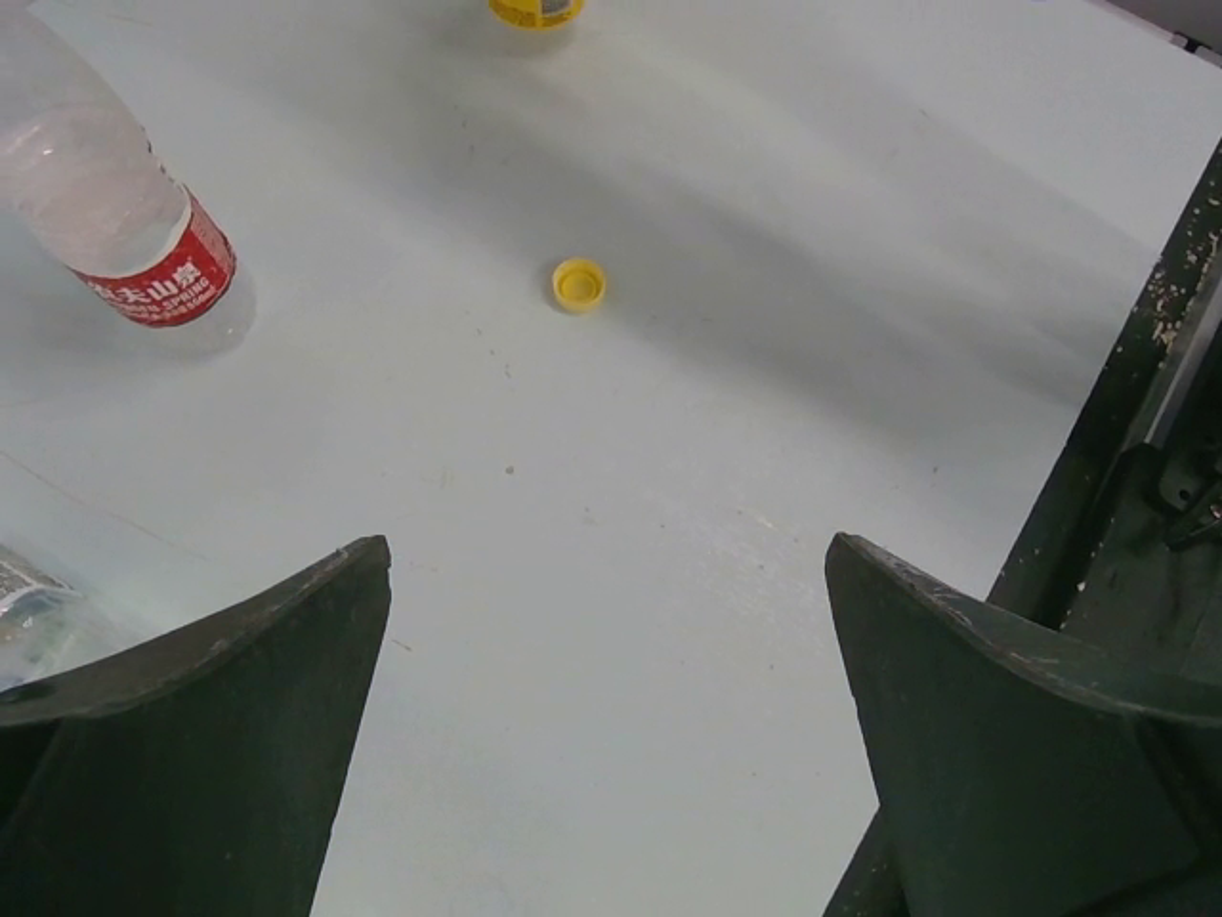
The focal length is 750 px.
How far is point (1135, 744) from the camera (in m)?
0.07
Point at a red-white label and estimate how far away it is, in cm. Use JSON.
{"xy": [184, 285], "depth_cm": 35.8}
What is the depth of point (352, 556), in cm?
13.2
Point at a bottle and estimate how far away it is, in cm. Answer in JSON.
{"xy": [83, 176], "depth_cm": 29.6}
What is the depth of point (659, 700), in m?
0.37
